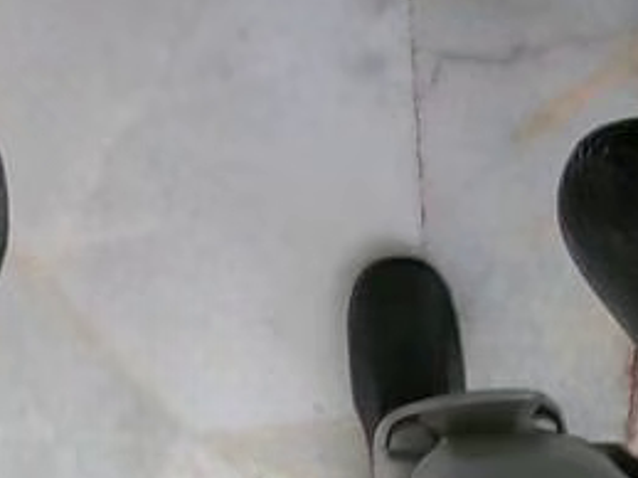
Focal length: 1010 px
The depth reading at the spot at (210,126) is 661 millimeters.
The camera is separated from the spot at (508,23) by 653 millimeters.
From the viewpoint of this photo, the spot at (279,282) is 665 millimeters away.
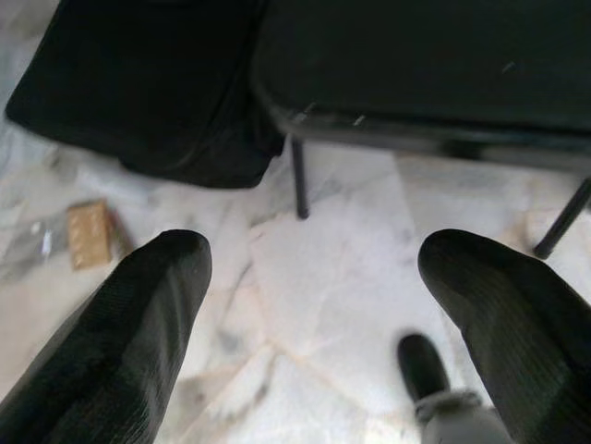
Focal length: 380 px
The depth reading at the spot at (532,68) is 268 millimeters.
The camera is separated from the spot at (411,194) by 685 millimeters.
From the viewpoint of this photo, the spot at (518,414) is 65 millimeters away.
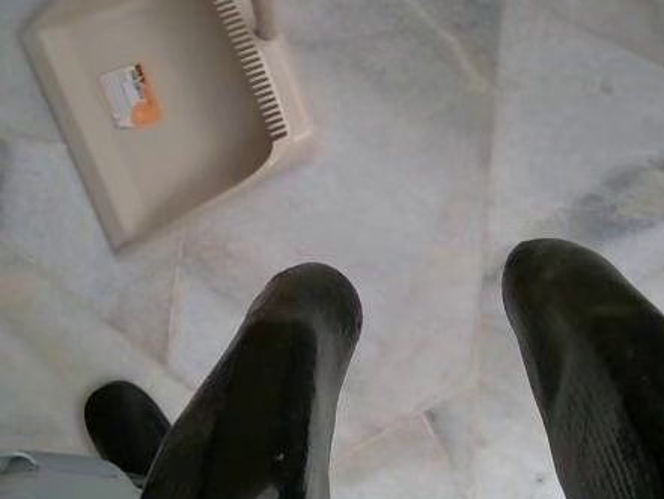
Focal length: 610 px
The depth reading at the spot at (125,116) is 637 millimeters.
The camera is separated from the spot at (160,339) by 640 millimeters.
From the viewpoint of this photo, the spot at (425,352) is 659 millimeters away.
